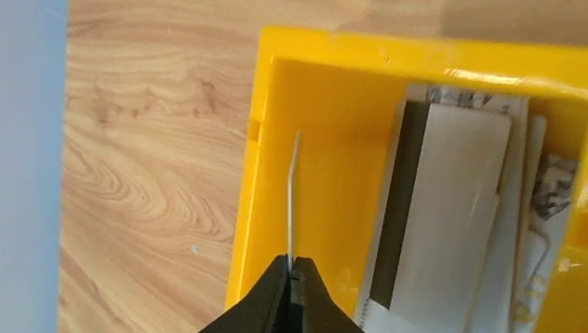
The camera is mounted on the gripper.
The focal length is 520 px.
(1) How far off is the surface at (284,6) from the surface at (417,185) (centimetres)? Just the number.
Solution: 14.1
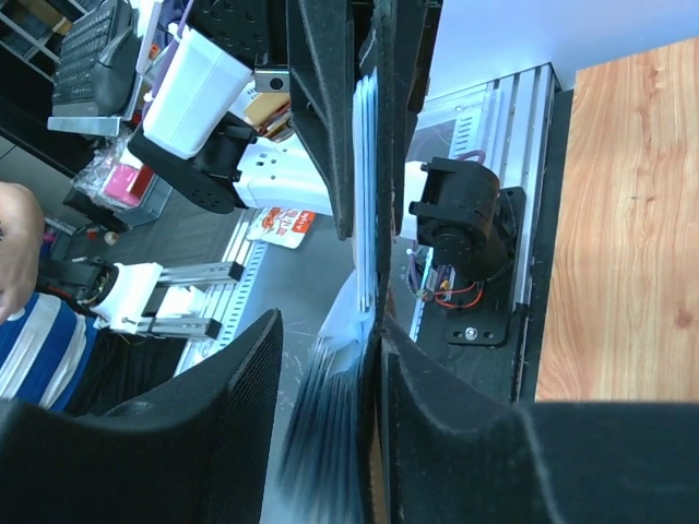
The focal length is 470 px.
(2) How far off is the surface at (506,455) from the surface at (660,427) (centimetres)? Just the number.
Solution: 1.1
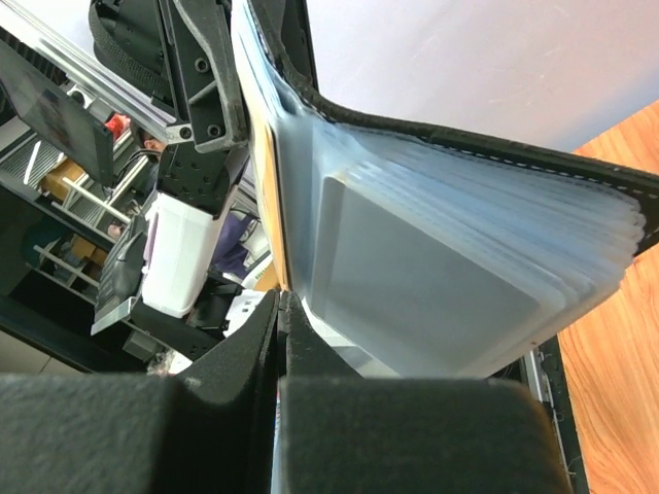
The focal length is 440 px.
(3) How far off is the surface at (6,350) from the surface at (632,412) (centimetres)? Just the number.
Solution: 438.6
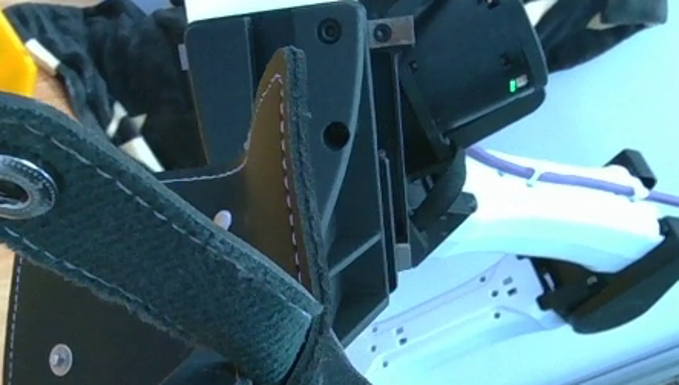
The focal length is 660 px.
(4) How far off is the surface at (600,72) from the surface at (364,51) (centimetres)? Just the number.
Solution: 67.2
